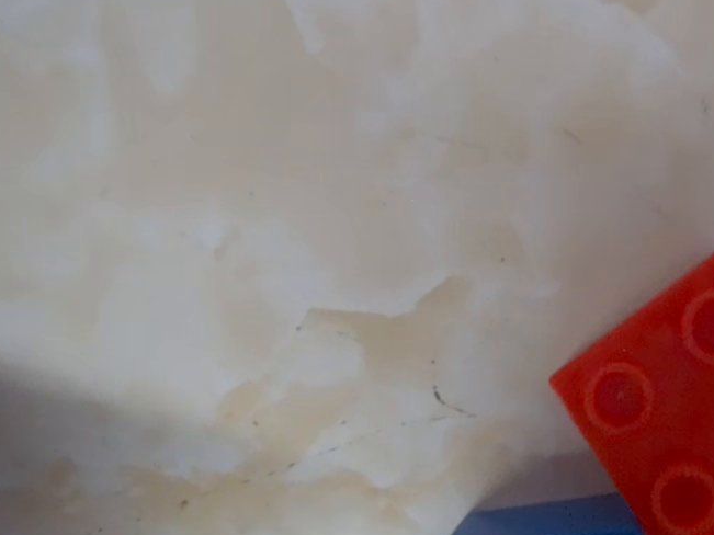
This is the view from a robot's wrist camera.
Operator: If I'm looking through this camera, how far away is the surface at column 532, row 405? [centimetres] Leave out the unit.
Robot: 12.5
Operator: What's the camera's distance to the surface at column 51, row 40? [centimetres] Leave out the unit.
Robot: 16.3
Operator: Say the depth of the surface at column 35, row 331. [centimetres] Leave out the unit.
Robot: 16.3
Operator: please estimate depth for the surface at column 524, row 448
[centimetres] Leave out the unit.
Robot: 12.6
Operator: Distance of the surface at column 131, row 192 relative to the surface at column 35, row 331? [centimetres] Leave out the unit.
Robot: 3.2
